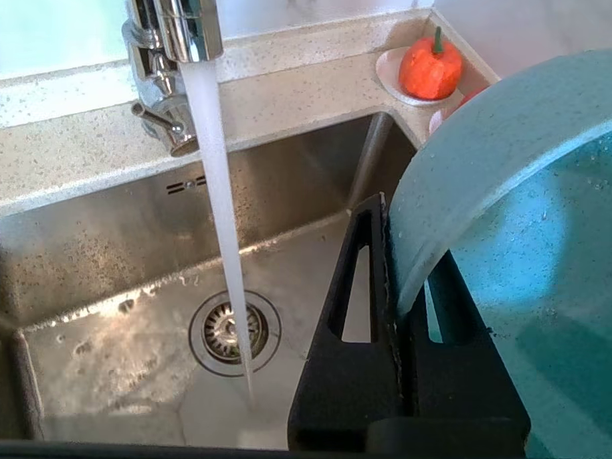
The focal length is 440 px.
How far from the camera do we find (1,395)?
0.47 metres

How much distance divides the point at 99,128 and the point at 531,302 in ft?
1.40

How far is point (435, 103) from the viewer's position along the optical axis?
0.53 metres

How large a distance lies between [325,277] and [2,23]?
0.44 metres

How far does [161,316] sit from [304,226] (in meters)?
0.23

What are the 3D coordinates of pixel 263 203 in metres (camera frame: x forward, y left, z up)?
(0.570, 0.053, 0.034)

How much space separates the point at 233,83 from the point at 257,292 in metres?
0.27

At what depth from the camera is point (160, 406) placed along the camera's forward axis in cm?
52.2

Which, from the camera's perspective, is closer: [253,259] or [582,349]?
[582,349]

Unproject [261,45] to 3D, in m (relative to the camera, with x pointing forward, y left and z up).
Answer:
(0.493, 0.048, 0.207)

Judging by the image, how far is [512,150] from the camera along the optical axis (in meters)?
0.09

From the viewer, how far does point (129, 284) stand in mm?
572

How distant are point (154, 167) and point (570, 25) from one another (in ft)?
1.48

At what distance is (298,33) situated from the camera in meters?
0.51

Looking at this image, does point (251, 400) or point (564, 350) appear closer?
point (564, 350)

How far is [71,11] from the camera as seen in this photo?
1.320ft

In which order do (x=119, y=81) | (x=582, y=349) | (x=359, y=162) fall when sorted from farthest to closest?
(x=359, y=162) > (x=119, y=81) > (x=582, y=349)

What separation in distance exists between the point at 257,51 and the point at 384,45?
0.18 meters

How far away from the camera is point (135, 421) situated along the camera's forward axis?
512mm

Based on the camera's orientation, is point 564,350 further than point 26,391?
No

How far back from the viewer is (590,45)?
417 mm

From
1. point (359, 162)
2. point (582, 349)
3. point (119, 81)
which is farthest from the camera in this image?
point (359, 162)

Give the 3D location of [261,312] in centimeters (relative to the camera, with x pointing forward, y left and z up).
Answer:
(59.2, 5.8, -11.1)
